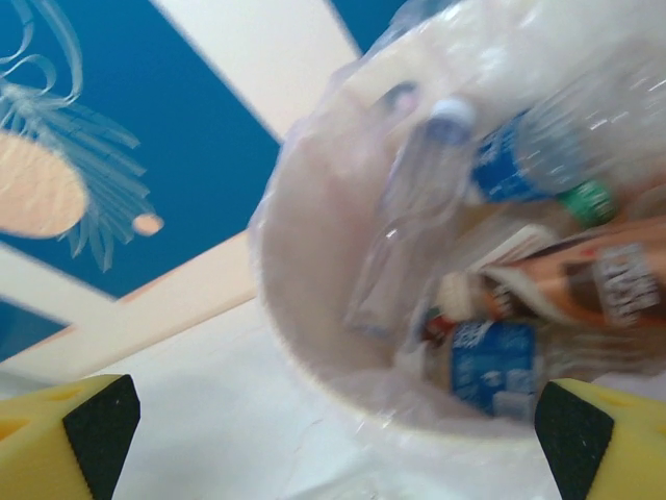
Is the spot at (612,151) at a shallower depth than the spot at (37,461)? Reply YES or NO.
NO

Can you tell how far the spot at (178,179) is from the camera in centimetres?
~49.6 cm

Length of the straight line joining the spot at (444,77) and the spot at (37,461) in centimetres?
~30.5 cm

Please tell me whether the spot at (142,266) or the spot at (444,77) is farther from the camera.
the spot at (142,266)

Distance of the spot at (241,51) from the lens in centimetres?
~38.5 cm

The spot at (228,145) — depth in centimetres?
~46.4 cm

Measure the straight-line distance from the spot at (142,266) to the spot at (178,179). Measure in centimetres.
~19.0 cm

